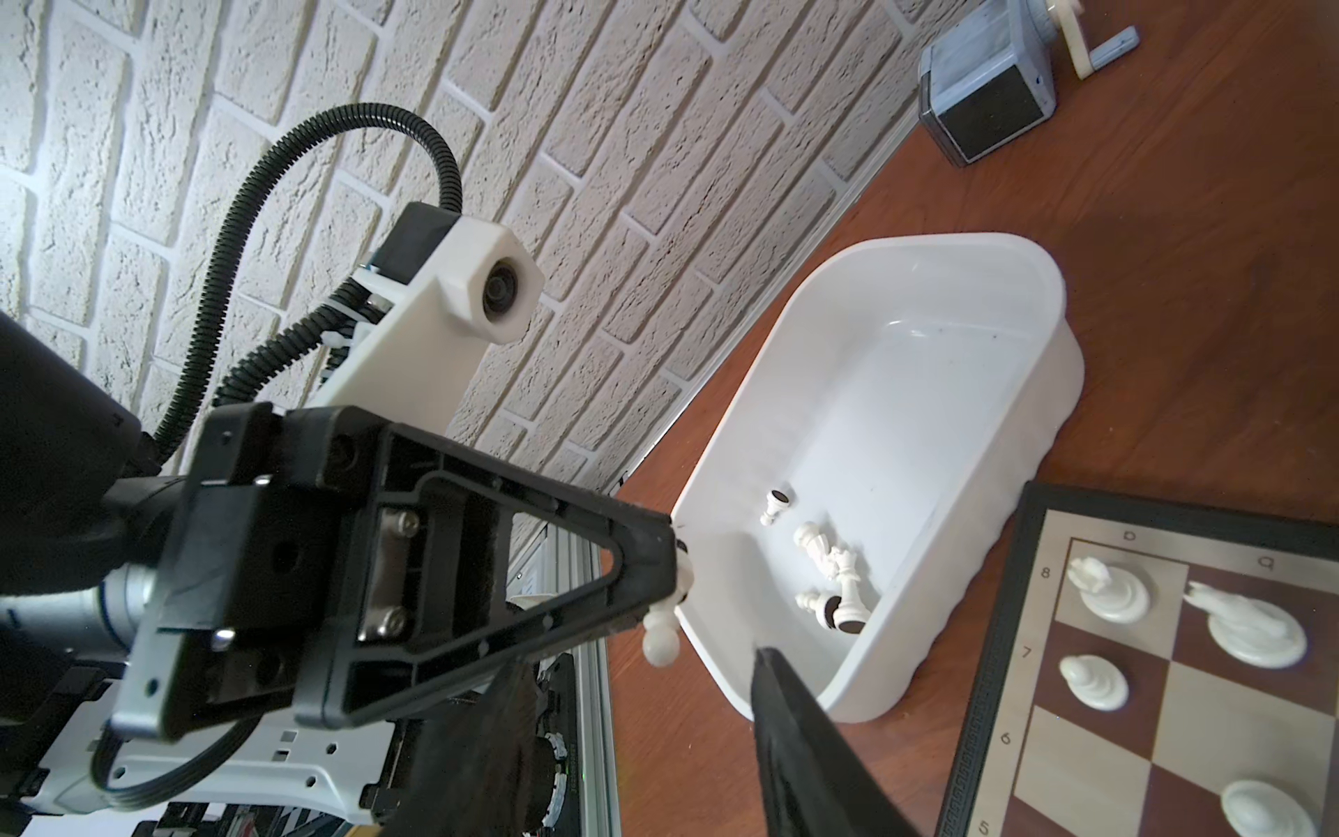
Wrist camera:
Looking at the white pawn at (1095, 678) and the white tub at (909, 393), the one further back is the white tub.
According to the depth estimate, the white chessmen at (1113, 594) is 0.166 m from the camera.
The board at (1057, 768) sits 0.167 m from the camera.
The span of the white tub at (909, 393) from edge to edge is 0.163 m.
